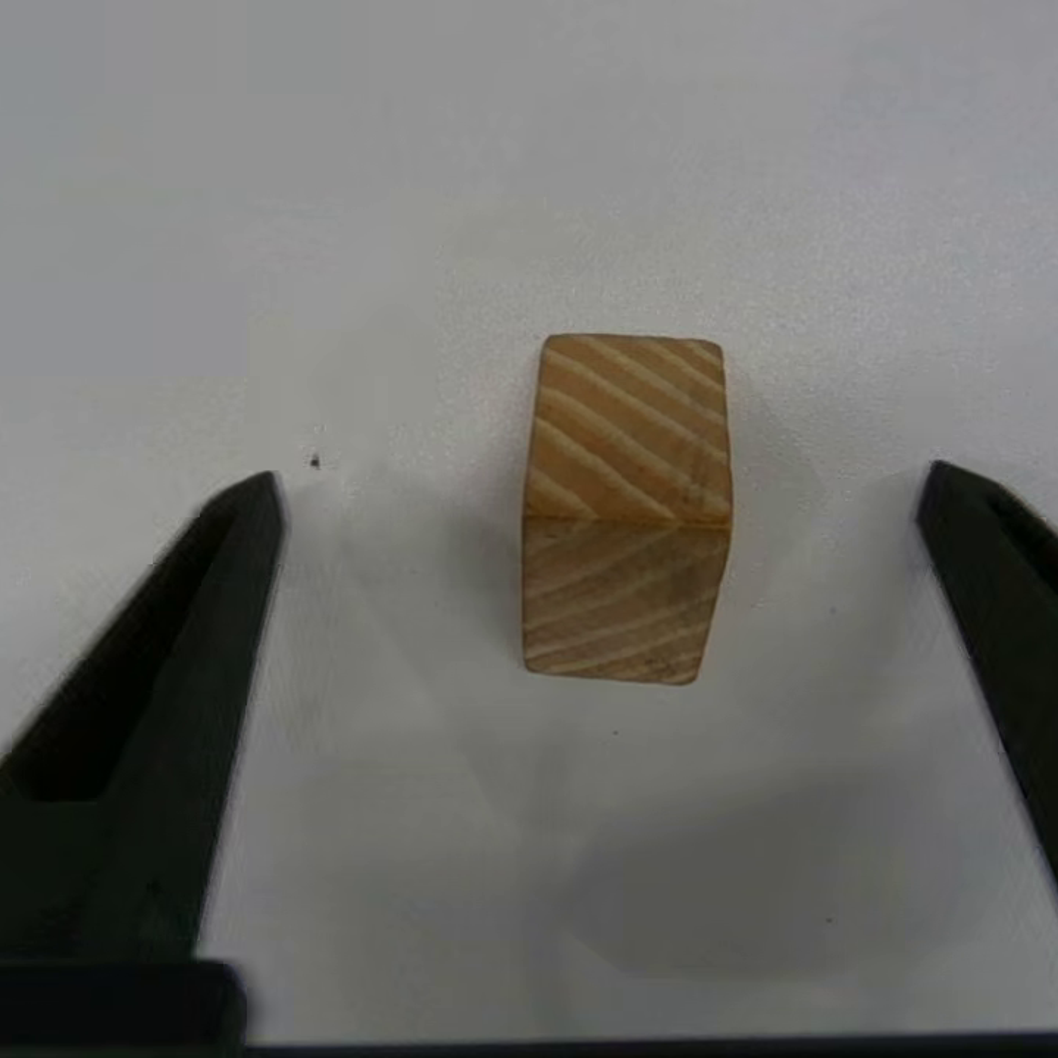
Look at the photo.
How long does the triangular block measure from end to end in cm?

4.7 cm.

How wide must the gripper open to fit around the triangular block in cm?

2.5 cm.

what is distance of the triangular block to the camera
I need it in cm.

11.1 cm.

